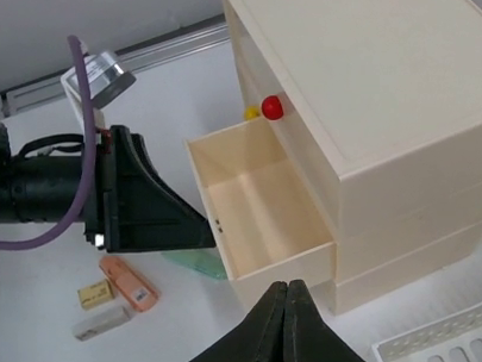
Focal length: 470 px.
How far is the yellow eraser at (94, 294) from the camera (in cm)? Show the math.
Real size ~ 3.5 cm
Edges: (80, 301), (111, 288)
Size in pixels = sqrt((111 - 80)**2 + (301 - 288)**2) = 34 px
Depth = focal length * real size / size in pixels = 470 * 3.5 / 34 = 48.4 cm
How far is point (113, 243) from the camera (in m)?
0.359
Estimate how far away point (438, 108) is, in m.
0.308
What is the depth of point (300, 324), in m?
0.105
